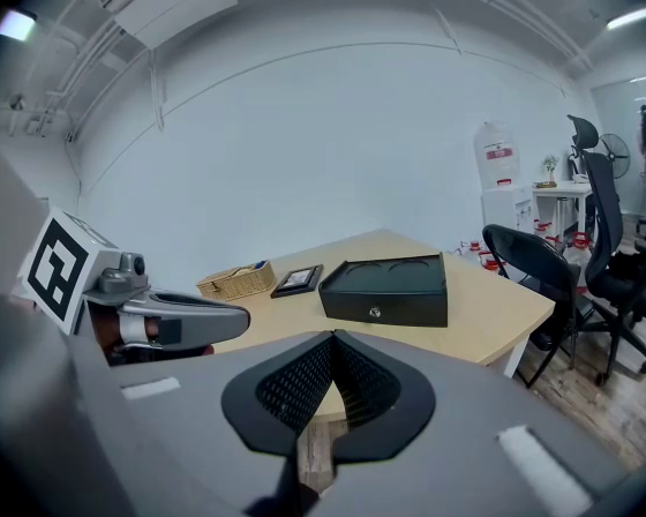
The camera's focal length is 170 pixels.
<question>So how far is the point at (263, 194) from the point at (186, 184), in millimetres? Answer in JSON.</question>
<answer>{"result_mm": 604}</answer>
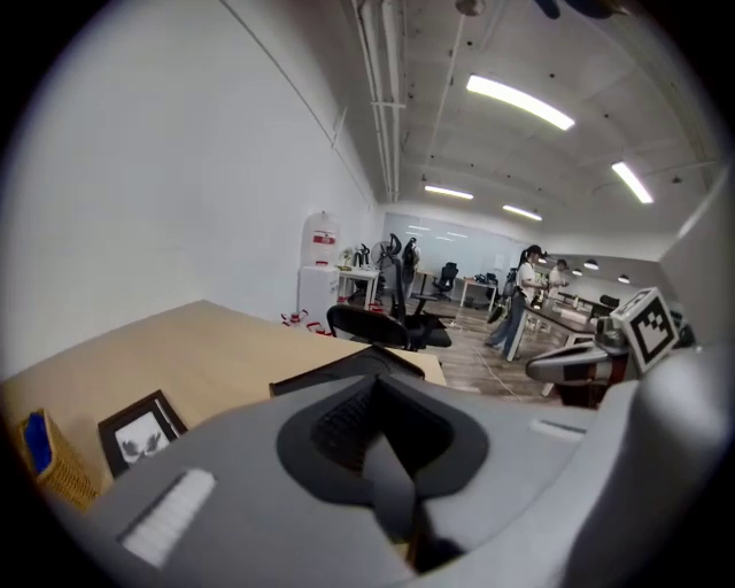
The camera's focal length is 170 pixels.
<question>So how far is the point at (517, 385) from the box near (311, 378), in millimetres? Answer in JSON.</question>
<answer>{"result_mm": 2147}</answer>
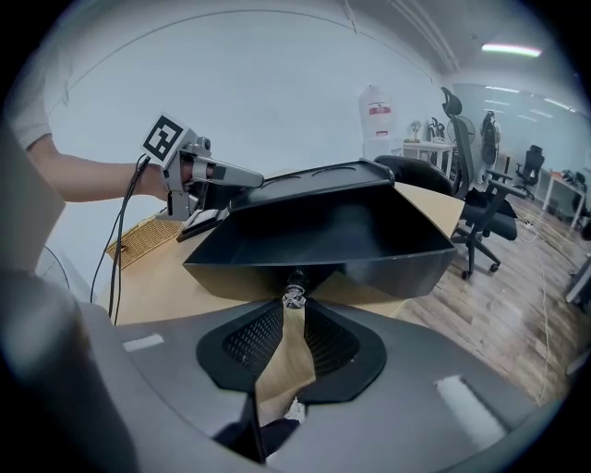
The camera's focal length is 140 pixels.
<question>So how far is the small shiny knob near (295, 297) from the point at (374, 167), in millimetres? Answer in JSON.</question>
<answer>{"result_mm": 223}</answer>
